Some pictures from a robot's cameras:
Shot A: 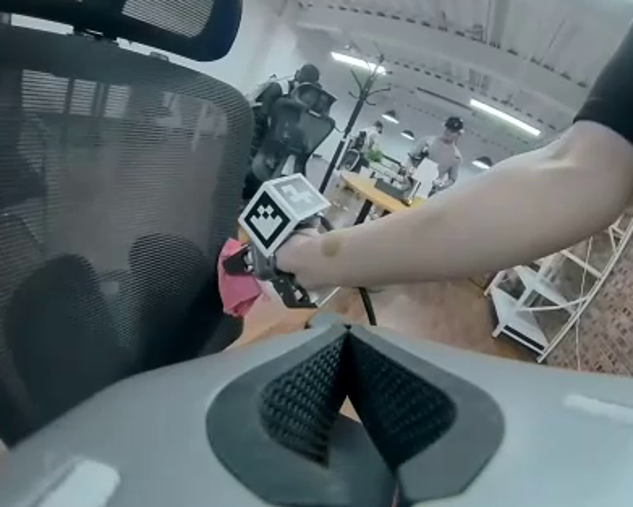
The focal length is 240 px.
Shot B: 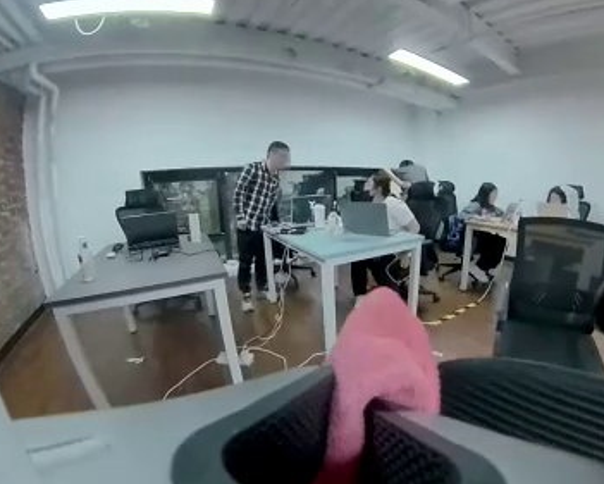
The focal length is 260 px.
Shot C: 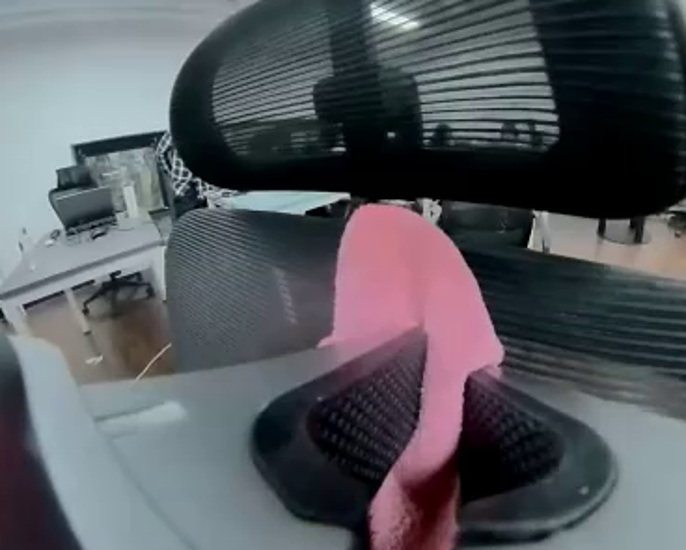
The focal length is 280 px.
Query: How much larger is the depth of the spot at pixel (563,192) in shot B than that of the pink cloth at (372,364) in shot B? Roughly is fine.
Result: roughly 1.7 m
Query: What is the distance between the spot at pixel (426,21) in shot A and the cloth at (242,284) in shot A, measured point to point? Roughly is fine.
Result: roughly 4.0 m
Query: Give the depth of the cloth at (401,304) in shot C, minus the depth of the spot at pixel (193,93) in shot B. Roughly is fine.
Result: -2.7 m
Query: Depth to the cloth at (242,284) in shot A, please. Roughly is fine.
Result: roughly 0.4 m
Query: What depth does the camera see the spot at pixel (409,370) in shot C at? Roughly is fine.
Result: roughly 0.1 m
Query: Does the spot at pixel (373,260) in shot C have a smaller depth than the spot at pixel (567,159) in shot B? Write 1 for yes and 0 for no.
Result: 1
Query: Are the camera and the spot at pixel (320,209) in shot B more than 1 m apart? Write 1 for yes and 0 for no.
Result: 1
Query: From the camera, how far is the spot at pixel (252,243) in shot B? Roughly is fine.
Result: roughly 2.4 m
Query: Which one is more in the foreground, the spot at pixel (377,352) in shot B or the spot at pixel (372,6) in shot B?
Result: the spot at pixel (377,352) in shot B
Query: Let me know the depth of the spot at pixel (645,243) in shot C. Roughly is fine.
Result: roughly 1.6 m
